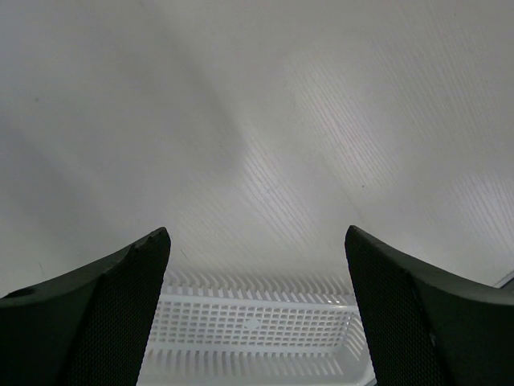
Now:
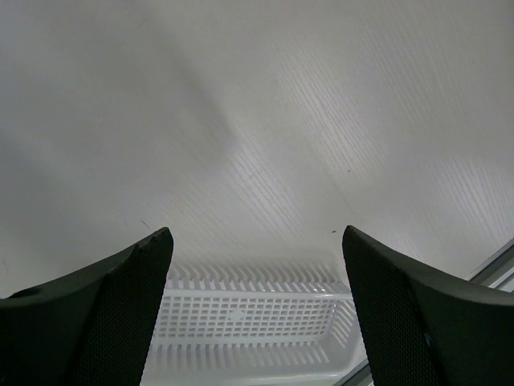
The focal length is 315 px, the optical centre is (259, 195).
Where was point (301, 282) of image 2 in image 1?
[316, 293]
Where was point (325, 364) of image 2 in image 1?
[339, 376]
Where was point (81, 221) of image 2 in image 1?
[111, 230]
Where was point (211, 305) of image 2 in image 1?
[228, 313]
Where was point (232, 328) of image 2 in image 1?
[248, 336]
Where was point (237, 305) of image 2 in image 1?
[253, 314]
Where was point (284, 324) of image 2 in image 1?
[299, 335]
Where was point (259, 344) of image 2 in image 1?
[273, 353]
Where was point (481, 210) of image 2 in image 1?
[498, 226]
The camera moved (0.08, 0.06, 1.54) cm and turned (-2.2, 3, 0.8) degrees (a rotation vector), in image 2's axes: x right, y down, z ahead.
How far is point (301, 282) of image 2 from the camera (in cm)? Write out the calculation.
Same point in image 1: (316, 293)
Lens distortion: small
Corrected for the turn = (316, 293) rotated by (2.2, -3, -0.8) degrees = (300, 278)
Disparity in y = 278 - 282 = -4 px, too small to triangulate
Estimated depth: about 33.8 cm
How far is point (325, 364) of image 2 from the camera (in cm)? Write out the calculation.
Same point in image 1: (339, 376)
Lens distortion: small
Corrected for the turn = (339, 376) rotated by (2.2, -3, -0.8) degrees = (323, 357)
Disparity in y = 357 - 364 = -7 px, too small to triangulate
Estimated depth: about 34.7 cm
